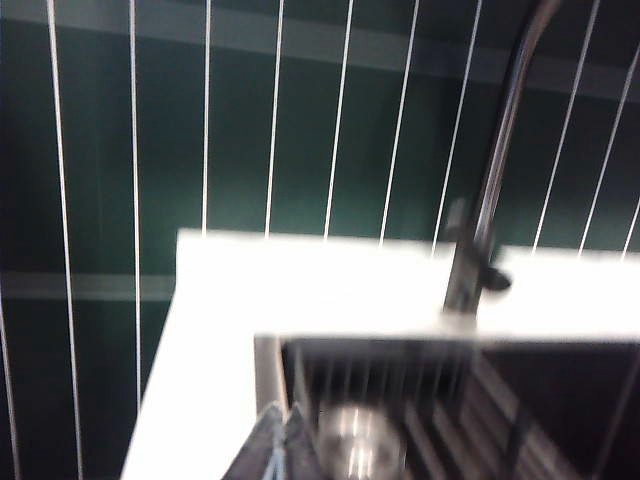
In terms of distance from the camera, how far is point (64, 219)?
525 millimetres

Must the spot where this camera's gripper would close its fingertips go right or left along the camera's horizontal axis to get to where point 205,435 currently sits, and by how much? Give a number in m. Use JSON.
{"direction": "left", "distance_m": 0.081}

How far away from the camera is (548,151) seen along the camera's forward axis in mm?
619

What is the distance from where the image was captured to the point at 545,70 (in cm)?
58.5

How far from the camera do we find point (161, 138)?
52.1cm

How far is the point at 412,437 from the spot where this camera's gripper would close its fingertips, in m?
0.42

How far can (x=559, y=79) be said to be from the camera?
59.1 centimetres

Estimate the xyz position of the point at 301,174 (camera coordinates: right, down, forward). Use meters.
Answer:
(-0.034, -0.083, 0.563)

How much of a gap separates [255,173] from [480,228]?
0.28m

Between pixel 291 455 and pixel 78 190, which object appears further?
pixel 78 190

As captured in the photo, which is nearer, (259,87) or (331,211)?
(259,87)

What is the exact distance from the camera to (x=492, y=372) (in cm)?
52.8

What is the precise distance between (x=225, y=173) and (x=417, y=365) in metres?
0.31

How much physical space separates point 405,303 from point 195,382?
0.999 ft

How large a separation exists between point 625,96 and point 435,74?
276mm

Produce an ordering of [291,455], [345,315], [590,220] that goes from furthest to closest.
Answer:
[590,220] → [345,315] → [291,455]

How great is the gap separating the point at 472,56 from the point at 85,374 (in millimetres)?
627

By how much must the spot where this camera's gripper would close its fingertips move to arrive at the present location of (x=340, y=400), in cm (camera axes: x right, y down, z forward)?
(2.2, 13.1, 38.8)

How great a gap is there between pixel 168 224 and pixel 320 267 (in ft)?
0.65

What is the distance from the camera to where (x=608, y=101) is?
610 mm

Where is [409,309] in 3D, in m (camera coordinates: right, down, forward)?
(0.105, 0.089, 0.587)

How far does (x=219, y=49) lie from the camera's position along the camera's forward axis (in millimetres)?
503

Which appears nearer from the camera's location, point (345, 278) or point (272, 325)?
point (272, 325)

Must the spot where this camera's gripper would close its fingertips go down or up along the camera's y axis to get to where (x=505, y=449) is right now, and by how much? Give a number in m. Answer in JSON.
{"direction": "down", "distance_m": 0.153}

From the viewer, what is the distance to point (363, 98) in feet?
1.79

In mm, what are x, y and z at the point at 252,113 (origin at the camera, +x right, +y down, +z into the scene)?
(-89, -150, 532)

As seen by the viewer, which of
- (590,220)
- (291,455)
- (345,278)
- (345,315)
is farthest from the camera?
(590,220)
